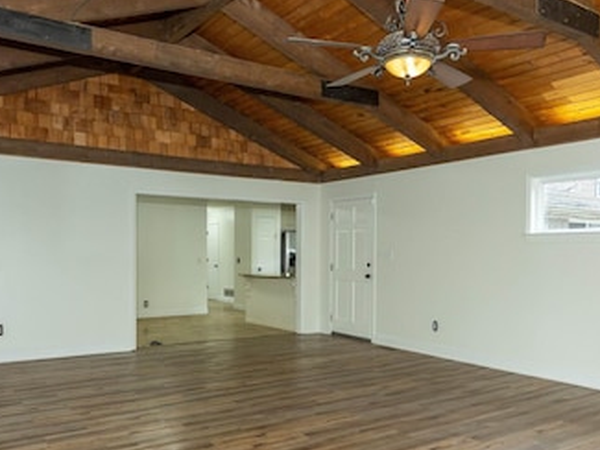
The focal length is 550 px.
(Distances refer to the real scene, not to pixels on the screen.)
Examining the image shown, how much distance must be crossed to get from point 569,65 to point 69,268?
19.0 ft

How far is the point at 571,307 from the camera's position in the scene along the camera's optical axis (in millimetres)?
5402

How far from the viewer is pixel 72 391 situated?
493cm

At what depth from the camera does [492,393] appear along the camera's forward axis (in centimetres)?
489

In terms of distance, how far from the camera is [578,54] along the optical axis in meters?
4.72

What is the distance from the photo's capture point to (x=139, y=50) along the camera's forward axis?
4805 millimetres

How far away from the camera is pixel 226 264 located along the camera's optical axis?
1369cm

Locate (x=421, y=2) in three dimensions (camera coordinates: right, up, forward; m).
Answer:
(0.65, 1.18, 3.02)

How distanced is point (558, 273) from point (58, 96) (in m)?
6.02

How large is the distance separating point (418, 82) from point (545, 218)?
78.3 inches

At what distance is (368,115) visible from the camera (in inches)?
272

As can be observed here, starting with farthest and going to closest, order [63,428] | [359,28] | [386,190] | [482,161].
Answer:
1. [386,190]
2. [482,161]
3. [359,28]
4. [63,428]

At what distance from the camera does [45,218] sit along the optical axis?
6.57m

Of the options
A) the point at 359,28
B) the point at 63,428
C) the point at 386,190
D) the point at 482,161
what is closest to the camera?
the point at 63,428

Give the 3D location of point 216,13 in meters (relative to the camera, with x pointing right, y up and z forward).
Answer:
(-0.78, 1.98, 5.37)

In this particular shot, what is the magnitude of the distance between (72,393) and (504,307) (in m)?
4.50

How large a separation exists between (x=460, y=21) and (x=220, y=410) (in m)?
3.84

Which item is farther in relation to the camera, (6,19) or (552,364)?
(552,364)

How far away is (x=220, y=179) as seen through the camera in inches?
311

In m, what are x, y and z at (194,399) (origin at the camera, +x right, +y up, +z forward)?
(-0.91, -1.53, 4.69)

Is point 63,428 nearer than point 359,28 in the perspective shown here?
Yes

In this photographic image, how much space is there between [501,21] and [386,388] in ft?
11.1

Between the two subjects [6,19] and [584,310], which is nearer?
[6,19]
